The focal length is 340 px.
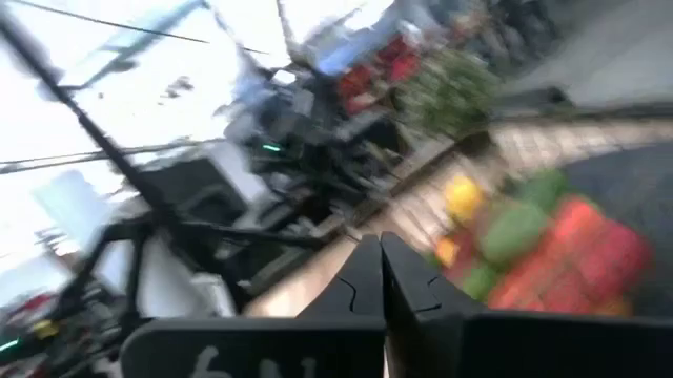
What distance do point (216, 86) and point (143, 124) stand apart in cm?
93.8

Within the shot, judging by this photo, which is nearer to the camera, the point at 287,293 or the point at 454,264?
the point at 454,264

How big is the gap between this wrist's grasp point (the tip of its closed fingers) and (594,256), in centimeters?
25.1

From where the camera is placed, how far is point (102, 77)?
3.743 m

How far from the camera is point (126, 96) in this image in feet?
12.519

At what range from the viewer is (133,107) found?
151.51 inches

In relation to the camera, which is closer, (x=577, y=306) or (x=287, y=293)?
(x=577, y=306)

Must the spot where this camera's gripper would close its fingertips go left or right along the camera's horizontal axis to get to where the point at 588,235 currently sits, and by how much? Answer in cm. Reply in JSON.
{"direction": "right", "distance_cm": 19.3}

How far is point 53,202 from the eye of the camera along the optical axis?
109.91 inches

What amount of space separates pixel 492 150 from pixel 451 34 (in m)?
3.355

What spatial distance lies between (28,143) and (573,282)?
4.032 m

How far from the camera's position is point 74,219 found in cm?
284.0

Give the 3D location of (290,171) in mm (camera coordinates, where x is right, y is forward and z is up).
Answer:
(-93, 633, 35)

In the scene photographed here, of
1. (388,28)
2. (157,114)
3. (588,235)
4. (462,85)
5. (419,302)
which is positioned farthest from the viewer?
(157,114)

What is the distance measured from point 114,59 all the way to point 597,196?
4603 mm

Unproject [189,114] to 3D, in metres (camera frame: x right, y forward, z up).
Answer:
(-1.766, 3.961, 0.885)

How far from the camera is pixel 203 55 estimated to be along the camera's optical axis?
3.855 m

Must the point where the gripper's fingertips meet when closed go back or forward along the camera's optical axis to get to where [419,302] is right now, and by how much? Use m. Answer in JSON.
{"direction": "back", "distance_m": 0.045}

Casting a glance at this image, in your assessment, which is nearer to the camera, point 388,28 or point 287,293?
point 287,293

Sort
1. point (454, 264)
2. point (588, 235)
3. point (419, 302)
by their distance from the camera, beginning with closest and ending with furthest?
point (419, 302) → point (588, 235) → point (454, 264)

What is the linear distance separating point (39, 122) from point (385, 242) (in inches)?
156.53

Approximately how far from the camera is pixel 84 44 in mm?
3549

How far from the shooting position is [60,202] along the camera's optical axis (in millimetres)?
2806

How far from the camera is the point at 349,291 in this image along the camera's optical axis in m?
0.068

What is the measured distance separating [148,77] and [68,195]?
1663mm

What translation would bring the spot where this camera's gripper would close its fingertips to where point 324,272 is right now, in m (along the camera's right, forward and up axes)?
(-0.045, 0.577, -0.146)

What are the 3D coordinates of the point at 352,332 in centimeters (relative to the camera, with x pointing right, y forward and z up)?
(0.1, 3.5, -1.4)
